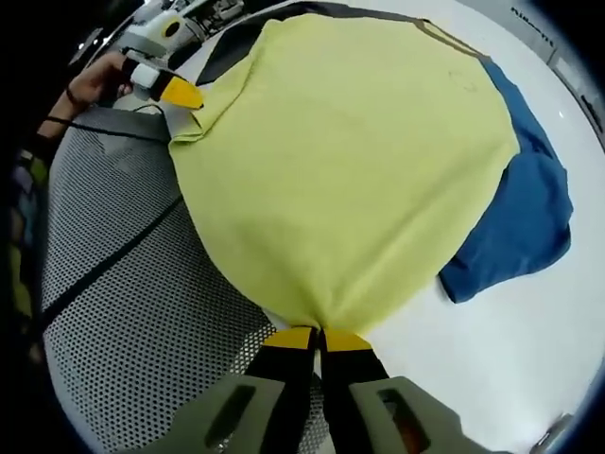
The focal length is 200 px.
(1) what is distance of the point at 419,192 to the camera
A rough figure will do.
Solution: 113 mm
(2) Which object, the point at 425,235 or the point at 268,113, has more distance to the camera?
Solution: the point at 268,113
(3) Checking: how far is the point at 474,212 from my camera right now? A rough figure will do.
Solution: 100 mm
